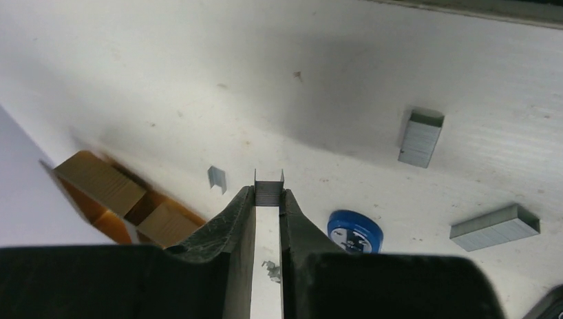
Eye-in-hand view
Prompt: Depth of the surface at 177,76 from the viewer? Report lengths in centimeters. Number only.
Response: 18.1

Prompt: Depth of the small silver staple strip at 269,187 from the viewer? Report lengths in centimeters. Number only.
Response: 14.1

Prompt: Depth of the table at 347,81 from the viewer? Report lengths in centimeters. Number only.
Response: 12.9

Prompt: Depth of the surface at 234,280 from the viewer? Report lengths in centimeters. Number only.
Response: 6.8

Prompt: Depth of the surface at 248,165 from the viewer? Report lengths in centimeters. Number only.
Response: 21.2

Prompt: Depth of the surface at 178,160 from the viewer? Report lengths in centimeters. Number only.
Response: 26.0

